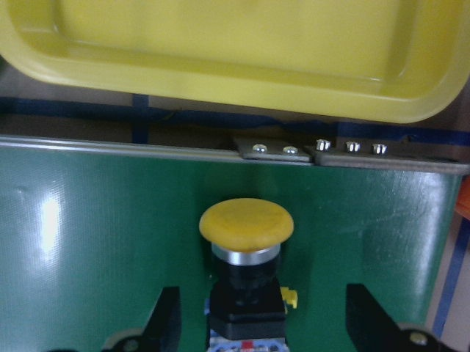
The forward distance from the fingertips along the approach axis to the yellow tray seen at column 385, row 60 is 0.068 metres.
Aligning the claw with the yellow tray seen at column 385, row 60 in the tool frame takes 0.082 metres right and 0.124 metres up.
